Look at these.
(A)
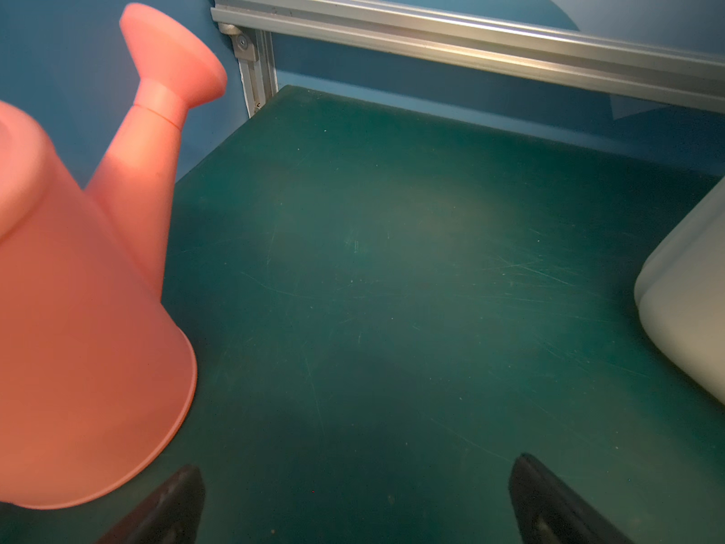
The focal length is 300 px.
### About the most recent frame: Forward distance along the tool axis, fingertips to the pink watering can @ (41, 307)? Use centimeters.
Around 0.9cm forward.

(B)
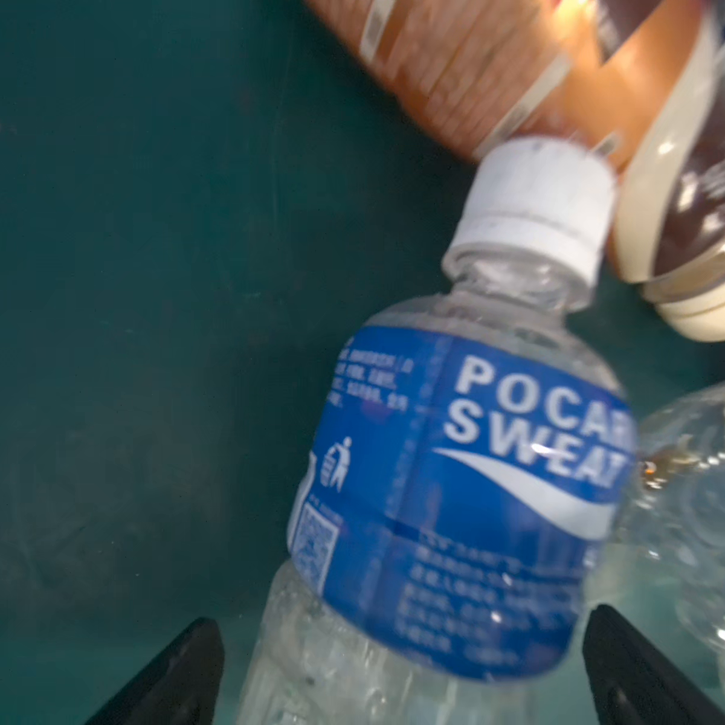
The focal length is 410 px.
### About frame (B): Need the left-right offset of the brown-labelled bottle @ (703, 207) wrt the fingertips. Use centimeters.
Estimate: 6.7cm right.

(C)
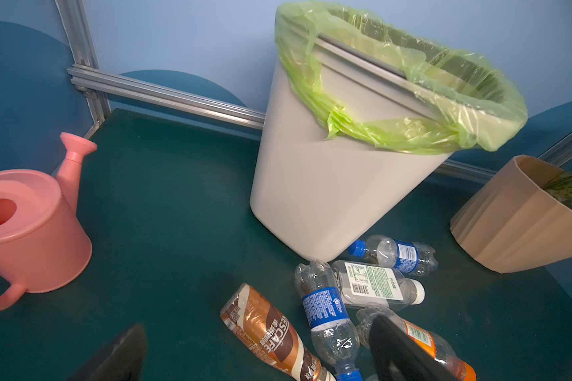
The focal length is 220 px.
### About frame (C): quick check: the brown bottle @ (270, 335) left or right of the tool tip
Right, I think.

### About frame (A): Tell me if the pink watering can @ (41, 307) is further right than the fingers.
no

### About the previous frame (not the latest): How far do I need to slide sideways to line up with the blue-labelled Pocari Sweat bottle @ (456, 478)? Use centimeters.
1.0cm right, roughly.

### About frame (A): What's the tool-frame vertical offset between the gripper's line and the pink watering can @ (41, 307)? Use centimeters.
Nudge it 5.1cm up.

